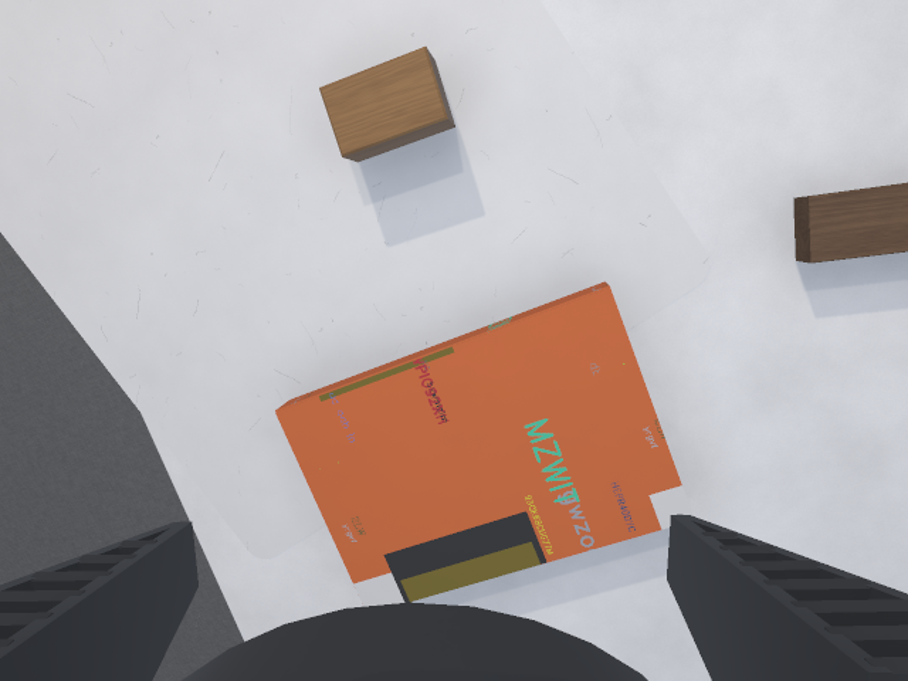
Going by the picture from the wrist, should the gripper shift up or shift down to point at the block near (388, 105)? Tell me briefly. I'd say up.
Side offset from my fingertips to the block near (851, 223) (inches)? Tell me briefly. 8.2 inches to the right.
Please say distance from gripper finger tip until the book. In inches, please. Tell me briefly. 8.7 inches from the fingertips.
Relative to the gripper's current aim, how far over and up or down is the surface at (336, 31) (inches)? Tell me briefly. About 2.3 inches to the left and 6.9 inches up.
